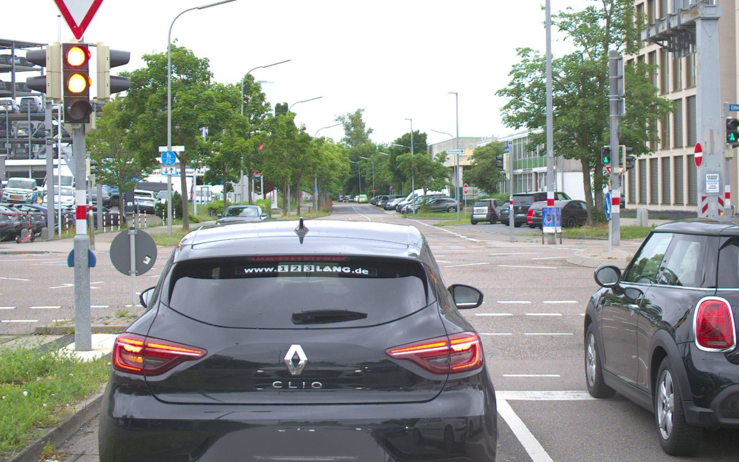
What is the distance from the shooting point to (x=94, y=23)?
13758mm

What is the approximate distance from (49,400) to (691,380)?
4.39 metres

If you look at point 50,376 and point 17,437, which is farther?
point 50,376

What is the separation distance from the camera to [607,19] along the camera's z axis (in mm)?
57744

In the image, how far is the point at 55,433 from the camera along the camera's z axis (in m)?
8.34

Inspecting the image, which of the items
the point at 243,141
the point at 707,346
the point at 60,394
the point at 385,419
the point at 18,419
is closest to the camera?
the point at 385,419

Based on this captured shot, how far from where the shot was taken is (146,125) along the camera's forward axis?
57.5m

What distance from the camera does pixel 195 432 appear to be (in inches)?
208

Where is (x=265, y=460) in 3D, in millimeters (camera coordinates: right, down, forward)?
(-411, 905, 5359)

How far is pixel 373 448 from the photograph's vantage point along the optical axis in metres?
5.34

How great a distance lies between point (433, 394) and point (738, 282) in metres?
3.06

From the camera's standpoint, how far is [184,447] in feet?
17.4

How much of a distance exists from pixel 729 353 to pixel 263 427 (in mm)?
3359

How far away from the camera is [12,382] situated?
34.7 feet

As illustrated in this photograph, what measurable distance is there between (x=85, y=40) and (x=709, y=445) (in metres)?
8.31

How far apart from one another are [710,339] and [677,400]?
0.52 m

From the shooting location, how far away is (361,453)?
5.40 m

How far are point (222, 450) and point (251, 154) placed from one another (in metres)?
62.2

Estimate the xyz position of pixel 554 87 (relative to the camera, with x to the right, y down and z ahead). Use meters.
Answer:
(7.89, -6.07, 57.52)

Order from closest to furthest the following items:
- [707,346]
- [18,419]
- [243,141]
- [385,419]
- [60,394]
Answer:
[385,419] < [707,346] < [18,419] < [60,394] < [243,141]

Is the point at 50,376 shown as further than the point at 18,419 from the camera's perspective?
Yes

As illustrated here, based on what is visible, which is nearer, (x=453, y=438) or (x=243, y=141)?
(x=453, y=438)

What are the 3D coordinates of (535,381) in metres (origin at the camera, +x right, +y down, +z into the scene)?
(1.44, 1.29, 11.69)
